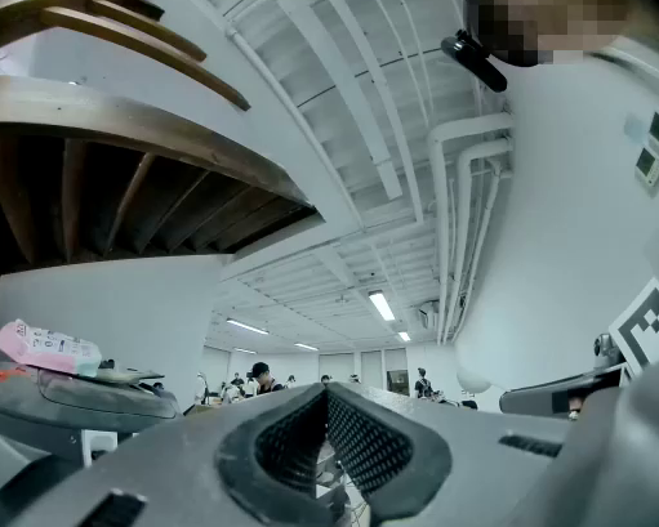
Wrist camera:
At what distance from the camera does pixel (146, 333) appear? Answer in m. 1.163 metres
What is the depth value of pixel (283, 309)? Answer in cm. 380.5 centimetres
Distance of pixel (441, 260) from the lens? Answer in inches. 70.8 inches
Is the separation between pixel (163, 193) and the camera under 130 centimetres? Yep
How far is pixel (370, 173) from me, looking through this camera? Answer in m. 1.494 metres
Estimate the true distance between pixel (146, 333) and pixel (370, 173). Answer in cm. 224.3 centimetres
